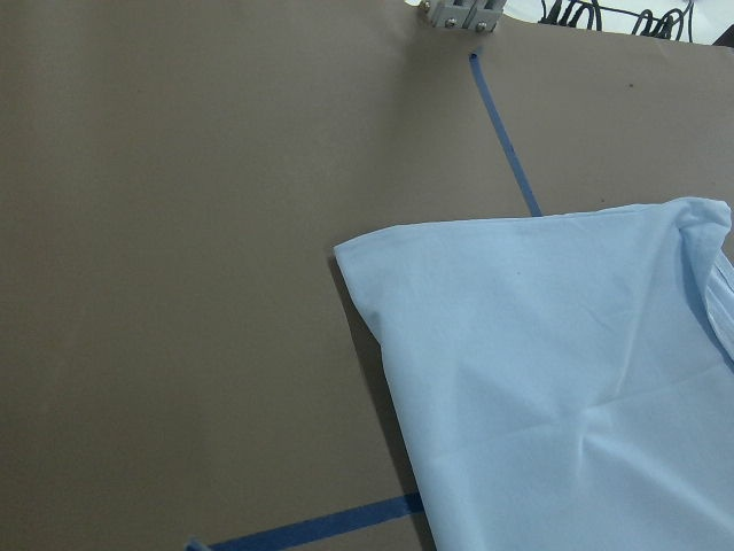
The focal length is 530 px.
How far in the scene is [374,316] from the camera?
0.323m

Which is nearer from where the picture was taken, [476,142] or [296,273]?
[296,273]

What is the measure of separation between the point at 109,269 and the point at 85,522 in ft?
0.419

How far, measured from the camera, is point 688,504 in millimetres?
331

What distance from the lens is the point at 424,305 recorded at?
0.338 metres

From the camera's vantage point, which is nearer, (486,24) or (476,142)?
(476,142)

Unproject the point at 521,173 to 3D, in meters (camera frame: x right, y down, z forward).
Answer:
(0.124, -0.084, 0.430)

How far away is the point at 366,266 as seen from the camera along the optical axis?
335 mm

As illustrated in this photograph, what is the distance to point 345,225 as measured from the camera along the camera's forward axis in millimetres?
354

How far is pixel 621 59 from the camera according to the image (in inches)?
21.99

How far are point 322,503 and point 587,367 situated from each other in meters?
0.198

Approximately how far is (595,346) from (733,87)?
441 millimetres

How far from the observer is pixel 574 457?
32.1cm

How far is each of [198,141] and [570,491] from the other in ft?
1.032

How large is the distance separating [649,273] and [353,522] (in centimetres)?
30.3

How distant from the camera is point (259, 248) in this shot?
1.068 ft

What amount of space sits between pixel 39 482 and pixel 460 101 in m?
0.389

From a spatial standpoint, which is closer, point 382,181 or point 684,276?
point 382,181

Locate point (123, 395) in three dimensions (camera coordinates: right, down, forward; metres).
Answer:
(-0.121, 0.058, 0.264)

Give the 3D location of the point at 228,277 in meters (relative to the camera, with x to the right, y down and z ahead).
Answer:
(-0.081, -0.001, 0.311)

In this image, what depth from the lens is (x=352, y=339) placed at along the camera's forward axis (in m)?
0.317

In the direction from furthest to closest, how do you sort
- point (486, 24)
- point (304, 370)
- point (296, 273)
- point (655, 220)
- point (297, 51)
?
point (486, 24) > point (655, 220) > point (297, 51) > point (296, 273) > point (304, 370)

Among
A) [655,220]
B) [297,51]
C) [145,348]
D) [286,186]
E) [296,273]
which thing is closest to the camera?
[145,348]
